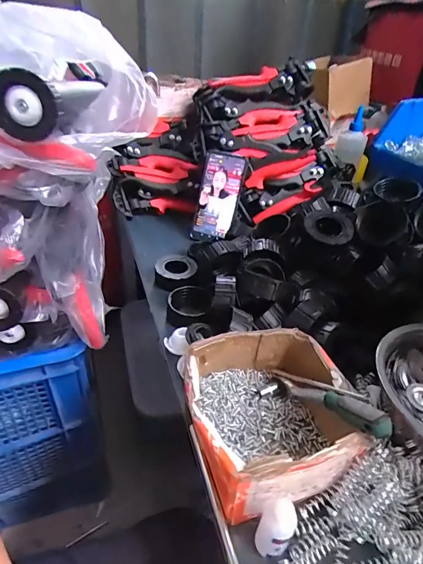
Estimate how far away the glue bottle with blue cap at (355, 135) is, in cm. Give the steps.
Endpoints: (363, 106), (337, 158)
Physical span ~ 12.4 cm
Span in the image = sqrt((363 - 337)**2 + (158 - 106)**2) = 58 px
Focal length ~ 370 px
Distance from the camera = focal length * physical span / span in the image = 370 * 12.4 / 58 = 79.1 cm
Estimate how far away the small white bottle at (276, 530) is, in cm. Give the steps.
Endpoints: (286, 496), (266, 557)
Physical span ~ 5.0 cm
Span in the image = sqrt((286 - 266)**2 + (557 - 496)**2) = 64 px
Distance from the camera = focal length * physical span / span in the image = 370 * 5.0 / 64 = 28.9 cm
